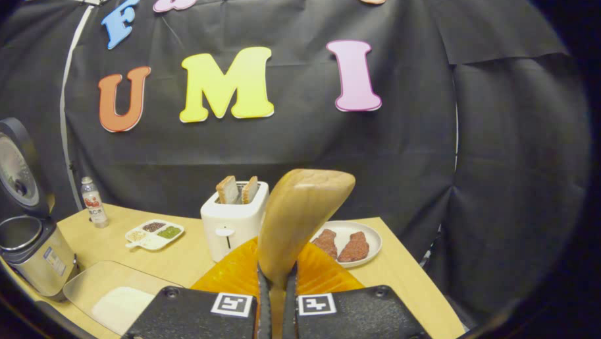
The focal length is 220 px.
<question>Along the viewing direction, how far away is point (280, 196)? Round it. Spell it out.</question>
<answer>Nine centimetres.</answer>
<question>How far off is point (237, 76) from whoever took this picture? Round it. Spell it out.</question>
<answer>Sixty-six centimetres.</answer>
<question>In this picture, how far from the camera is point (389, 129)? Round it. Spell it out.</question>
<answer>Sixty-nine centimetres.</answer>
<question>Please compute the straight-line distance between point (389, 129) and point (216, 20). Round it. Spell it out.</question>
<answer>Eighty-three centimetres.</answer>
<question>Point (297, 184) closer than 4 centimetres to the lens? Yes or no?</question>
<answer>No.</answer>
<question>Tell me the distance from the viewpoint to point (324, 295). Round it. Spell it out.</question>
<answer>Seven centimetres.</answer>
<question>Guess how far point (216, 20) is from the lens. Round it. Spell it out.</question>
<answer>Sixty centimetres.</answer>
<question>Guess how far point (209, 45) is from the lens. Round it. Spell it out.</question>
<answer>Sixty-two centimetres.</answer>
